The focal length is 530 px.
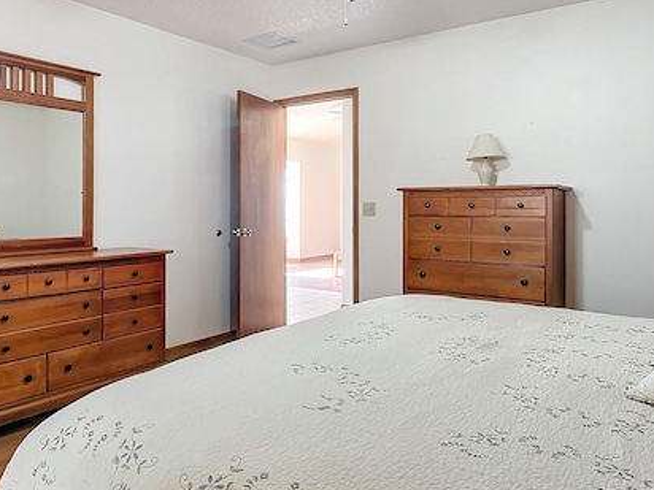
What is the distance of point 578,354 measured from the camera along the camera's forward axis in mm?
1600

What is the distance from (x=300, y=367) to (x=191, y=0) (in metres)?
2.75

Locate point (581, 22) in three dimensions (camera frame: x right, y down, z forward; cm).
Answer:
(164, -146, 350)

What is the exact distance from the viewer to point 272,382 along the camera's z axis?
1.26m

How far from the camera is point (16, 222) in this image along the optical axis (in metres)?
2.99

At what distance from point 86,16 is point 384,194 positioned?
2572 mm

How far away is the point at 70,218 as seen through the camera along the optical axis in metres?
3.26

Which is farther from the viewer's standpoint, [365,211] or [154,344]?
[365,211]

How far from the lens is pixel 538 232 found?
3255 millimetres

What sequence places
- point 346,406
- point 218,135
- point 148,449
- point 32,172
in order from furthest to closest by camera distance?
point 218,135
point 32,172
point 346,406
point 148,449

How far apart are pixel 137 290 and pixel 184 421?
2294mm

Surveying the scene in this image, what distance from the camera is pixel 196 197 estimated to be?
4175mm

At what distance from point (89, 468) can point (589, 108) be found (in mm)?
3573

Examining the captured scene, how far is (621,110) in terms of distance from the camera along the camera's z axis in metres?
3.44

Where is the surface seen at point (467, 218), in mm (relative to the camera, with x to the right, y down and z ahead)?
(883, -184, 3475)

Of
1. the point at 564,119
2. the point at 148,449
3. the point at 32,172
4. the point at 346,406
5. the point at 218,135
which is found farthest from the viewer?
the point at 218,135

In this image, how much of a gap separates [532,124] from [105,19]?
3042 millimetres

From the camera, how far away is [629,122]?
135 inches

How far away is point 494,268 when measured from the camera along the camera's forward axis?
3.40 m

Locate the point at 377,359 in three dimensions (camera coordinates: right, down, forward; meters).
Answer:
(0.13, 0.31, 1.49)

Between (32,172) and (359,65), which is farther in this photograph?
(359,65)

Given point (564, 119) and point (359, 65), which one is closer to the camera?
point (564, 119)

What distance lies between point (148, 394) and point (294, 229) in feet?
30.6
